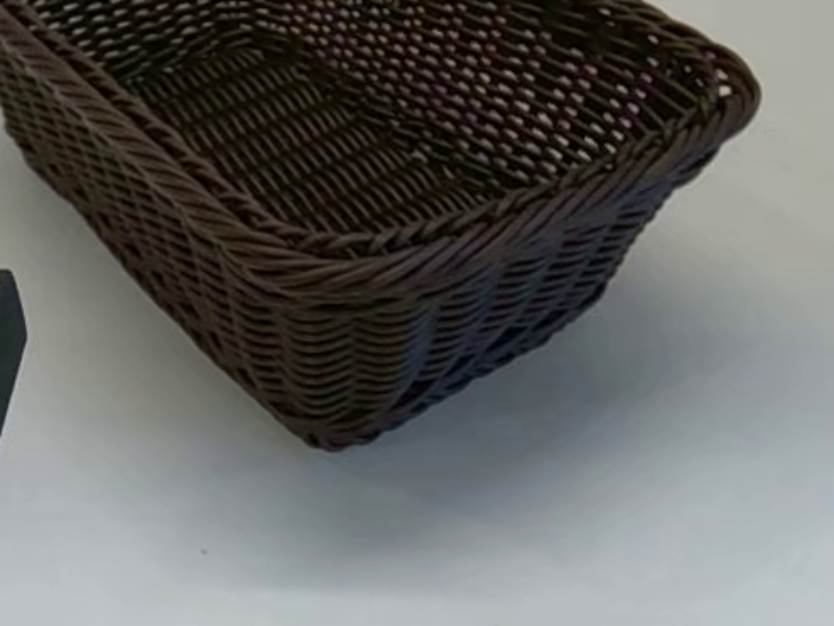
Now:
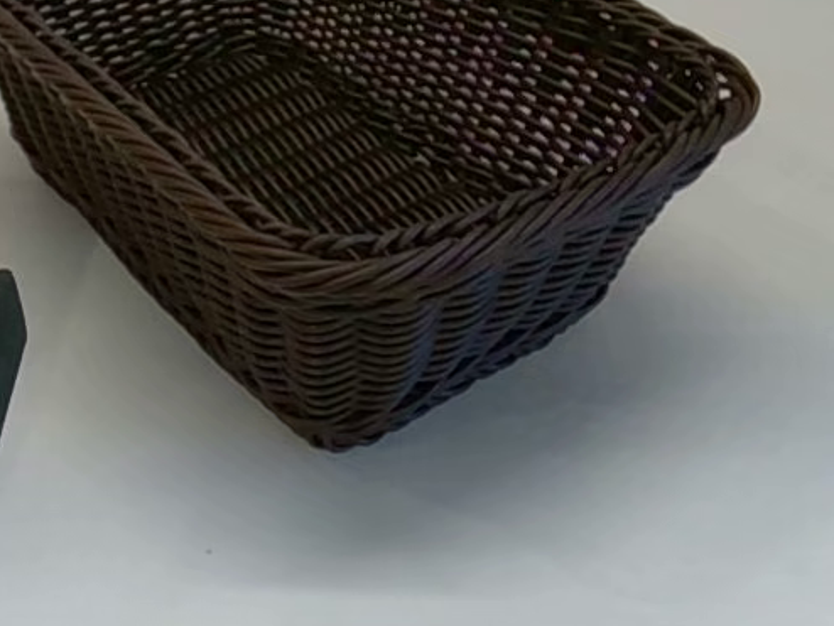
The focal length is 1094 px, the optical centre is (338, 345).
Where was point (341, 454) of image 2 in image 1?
[338, 453]
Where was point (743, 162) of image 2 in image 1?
[743, 159]
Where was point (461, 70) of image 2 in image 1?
[459, 65]
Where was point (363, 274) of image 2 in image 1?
[361, 273]
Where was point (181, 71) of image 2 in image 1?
[177, 66]
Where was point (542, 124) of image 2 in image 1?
[541, 120]
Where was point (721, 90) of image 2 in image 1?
[721, 87]
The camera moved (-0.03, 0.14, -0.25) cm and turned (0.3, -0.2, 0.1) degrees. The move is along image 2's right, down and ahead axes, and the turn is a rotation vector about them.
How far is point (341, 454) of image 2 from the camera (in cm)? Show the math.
Same point in image 1: (338, 453)
Lens distortion: small
Without the rotation = (338, 453) rotated by (-0.3, 0.2, -0.1) degrees = (342, 459)
Shift in y = 459 − 454 = 5 px, too small to triangulate
Estimated depth ≈ 36.1 cm
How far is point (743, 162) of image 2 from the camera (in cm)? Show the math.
Same point in image 1: (743, 159)
Lens distortion: small
Without the rotation = (743, 159) rotated by (-0.3, 0.2, -0.1) degrees = (747, 164)
Shift in x = 747 − 743 = 4 px, too small to triangulate
Estimated depth ≈ 50.6 cm
